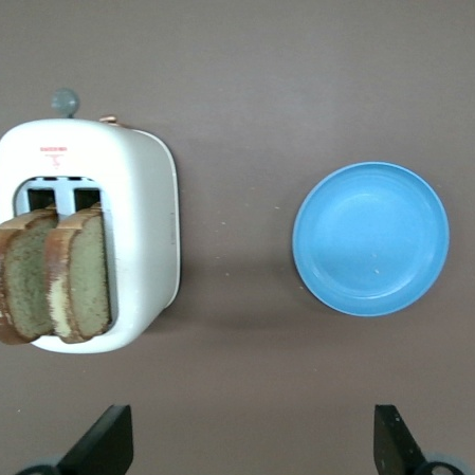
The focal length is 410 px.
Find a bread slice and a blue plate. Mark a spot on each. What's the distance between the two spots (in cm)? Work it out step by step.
Bread slice: at (10, 256), depth ≈ 31.5 cm
Blue plate: at (372, 224), depth ≈ 53.3 cm
Difference in the image plane ≈ 33.2 cm
Depth difference = 53.3 - 31.5 = 21.8 cm
Distance = √(difference in the image plane² + depth difference²) = √(33.2² + 21.8²) = 39.7 cm
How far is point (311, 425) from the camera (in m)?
0.597
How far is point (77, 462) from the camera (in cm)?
11.4
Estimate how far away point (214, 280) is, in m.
0.551
